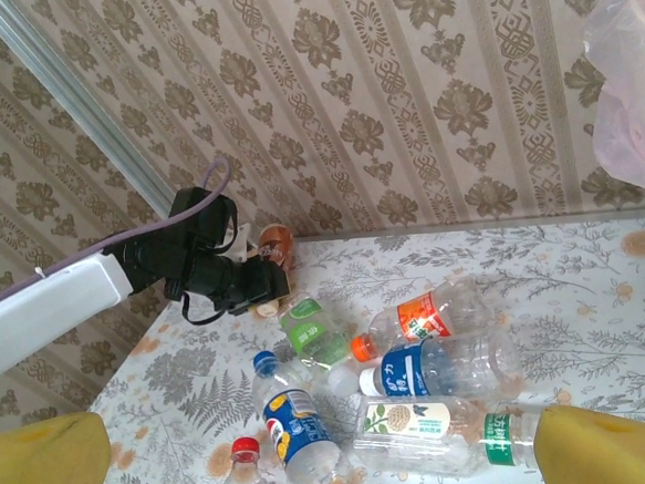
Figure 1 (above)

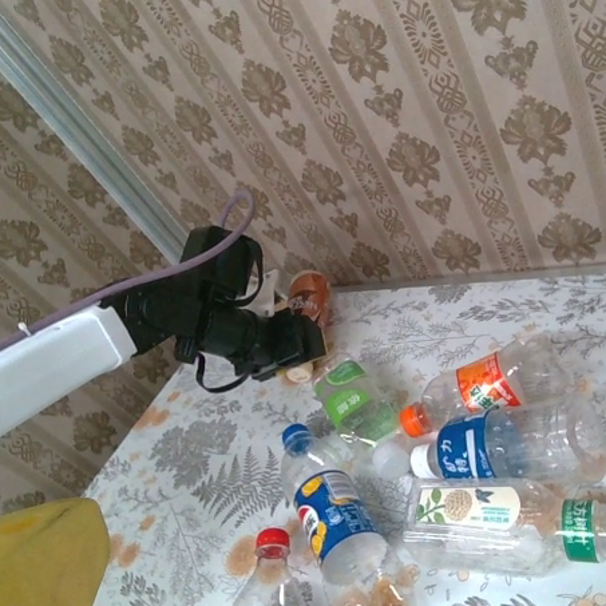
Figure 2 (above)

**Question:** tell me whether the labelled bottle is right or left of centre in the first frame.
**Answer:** Right.

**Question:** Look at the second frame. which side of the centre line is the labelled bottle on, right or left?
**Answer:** Right.

